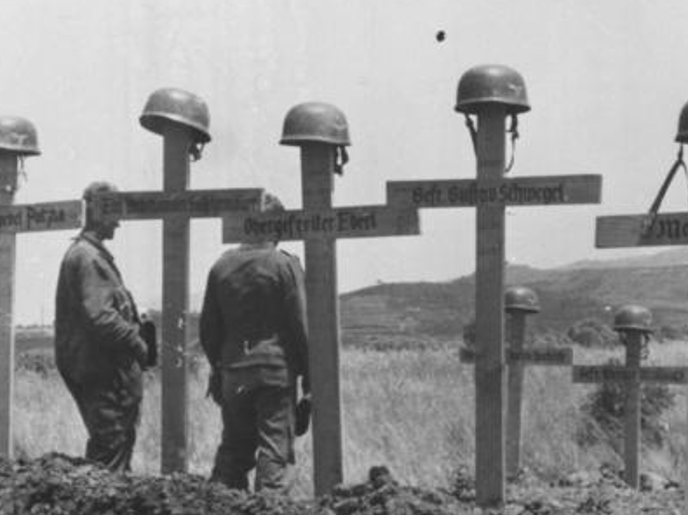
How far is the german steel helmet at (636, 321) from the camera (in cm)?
1099.2
